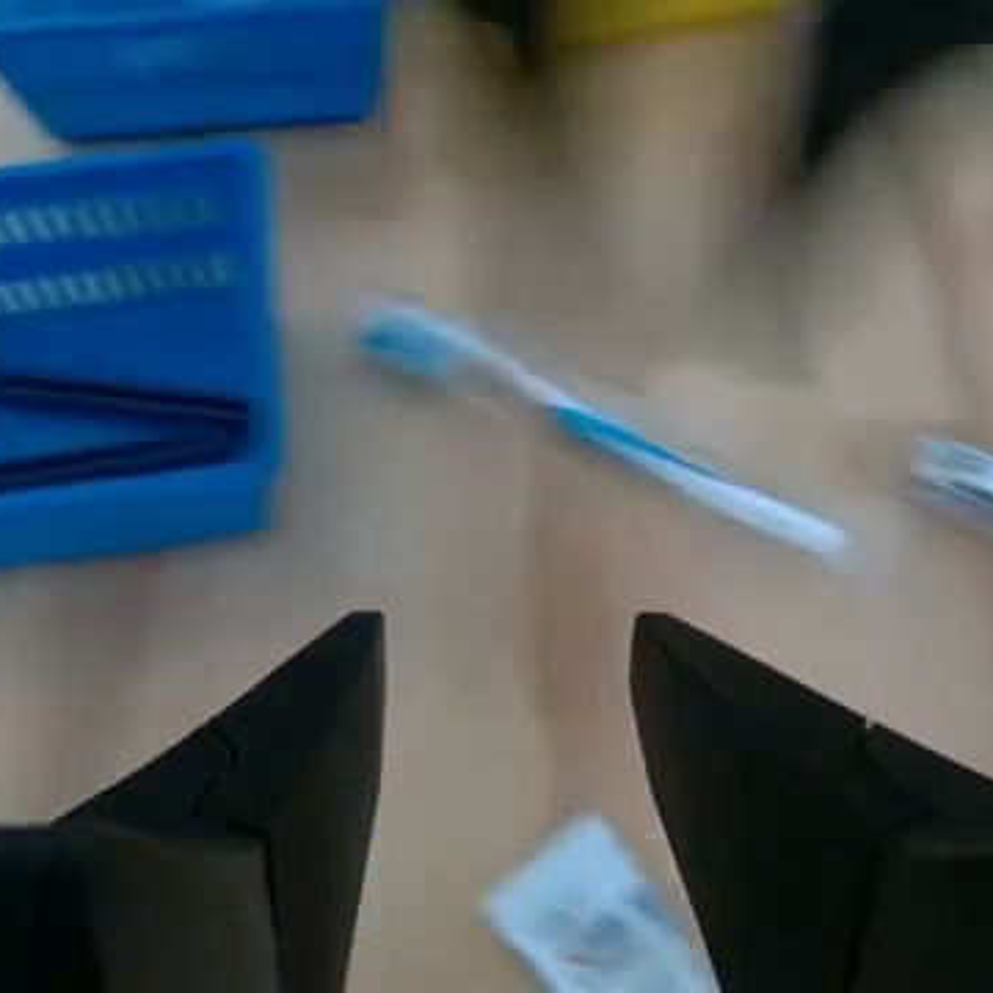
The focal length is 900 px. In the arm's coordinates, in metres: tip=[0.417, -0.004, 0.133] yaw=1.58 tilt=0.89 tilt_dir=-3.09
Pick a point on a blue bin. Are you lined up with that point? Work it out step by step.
Blue bin: pixel (84, 263)
Where the gripper would land, going straight down: (499, 854)
Error right in the image ~ -0.126 m
Error up in the image ~ 0.172 m
Image right, in the arm's axes = (cos(yaw), sin(yaw)) = (cos(1.58), sin(1.58)) = (-0.009, 1.000)
Image up, in the arm's axes = (-sin(yaw), cos(yaw)) = (-1.000, -0.009)
Move = error right * image right + error up * image up = -0.126 * (-0.009, 1.000) + 0.172 * (-1.000, -0.009) = (-0.171, -0.128) m
New position = tip + move = (0.417, -0.004) + (-0.171, -0.128) = (0.246, -0.132) m
Distance to move = sqrt((-0.171)**2 + (-0.128)**2) = 0.214 m
Lined up (within 0.02 m)? 0.214 >= 0.02, so no
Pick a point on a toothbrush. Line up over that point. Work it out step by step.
Toothbrush: pixel (409, 340)
Where the gripper would land, going straight down: (499, 854)
Error right in the image ~ -0.024 m
Error up in the image ~ 0.151 m
Image right, in the arm's axes = (cos(yaw), sin(yaw)) = (cos(1.58), sin(1.58)) = (-0.009, 1.000)
Image up, in the arm's axes = (-sin(yaw), cos(yaw)) = (-1.000, -0.009)
Move = error right * image right + error up * image up = -0.024 * (-0.009, 1.000) + 0.151 * (-1.000, -0.009) = (-0.151, -0.025) m
New position = tip + move = (0.417, -0.004) + (-0.151, -0.025) = (0.266, -0.029) m
Distance to move = sqrt((-0.151)**2 + (-0.025)**2) = 0.153 m
Lined up before moving (within 0.02 m)? 0.153 >= 0.02, so no
